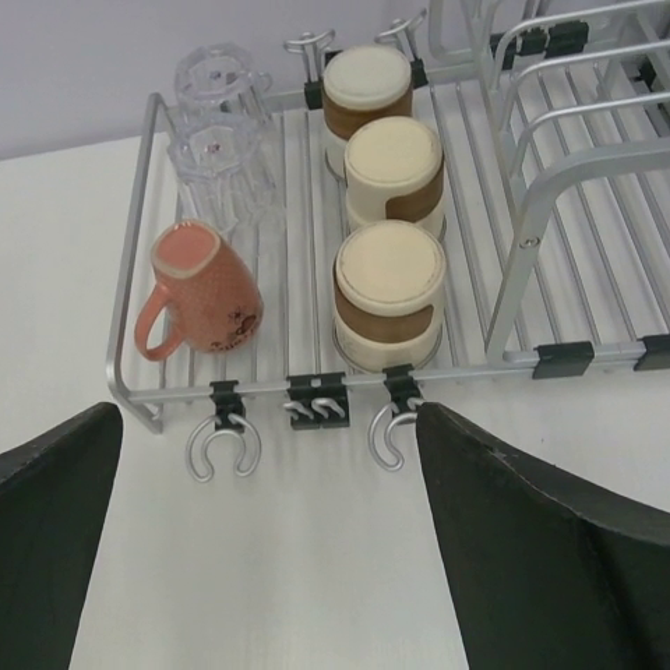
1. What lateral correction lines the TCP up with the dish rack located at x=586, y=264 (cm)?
25.0 cm right.
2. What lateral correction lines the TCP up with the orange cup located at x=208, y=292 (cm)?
4.3 cm left.
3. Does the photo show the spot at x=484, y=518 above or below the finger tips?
Below.
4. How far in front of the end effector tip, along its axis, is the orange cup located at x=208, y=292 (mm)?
About 170 mm.
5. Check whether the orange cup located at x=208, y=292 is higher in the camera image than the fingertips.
Yes.
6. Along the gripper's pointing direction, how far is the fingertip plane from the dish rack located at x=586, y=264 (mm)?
About 246 mm.
